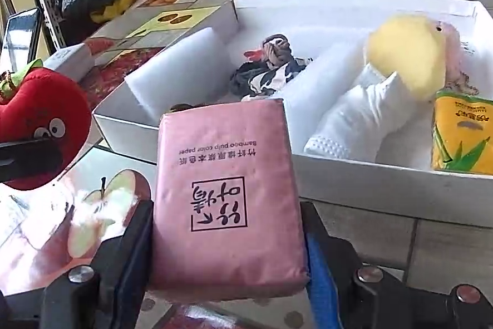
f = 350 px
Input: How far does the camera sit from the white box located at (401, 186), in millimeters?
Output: 151 millimeters.
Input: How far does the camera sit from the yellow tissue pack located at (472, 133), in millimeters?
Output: 157 millimeters.
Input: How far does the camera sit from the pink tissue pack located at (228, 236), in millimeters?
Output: 98 millimeters.
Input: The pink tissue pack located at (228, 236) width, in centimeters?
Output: 5 centimeters.
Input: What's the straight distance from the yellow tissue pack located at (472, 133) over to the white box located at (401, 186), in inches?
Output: 2 inches.
